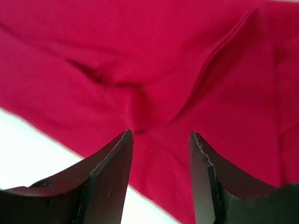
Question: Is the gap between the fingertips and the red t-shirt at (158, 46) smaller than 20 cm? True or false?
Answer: True.

